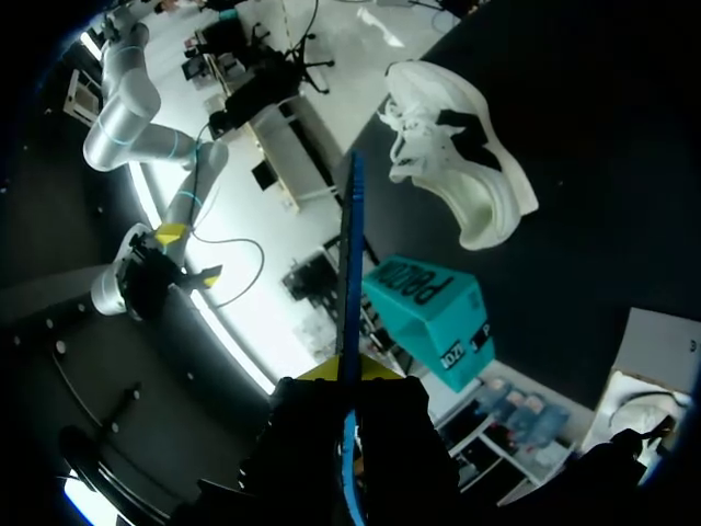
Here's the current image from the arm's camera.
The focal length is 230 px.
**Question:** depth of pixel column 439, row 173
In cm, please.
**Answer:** 22.0 cm

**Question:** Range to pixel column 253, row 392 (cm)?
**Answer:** 285.3 cm

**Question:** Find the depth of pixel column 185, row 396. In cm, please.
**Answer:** 212.2 cm

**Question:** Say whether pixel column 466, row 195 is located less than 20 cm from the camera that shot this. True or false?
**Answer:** false

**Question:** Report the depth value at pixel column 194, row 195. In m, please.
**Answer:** 0.498 m

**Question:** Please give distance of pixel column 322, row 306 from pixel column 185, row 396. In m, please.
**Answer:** 2.328 m

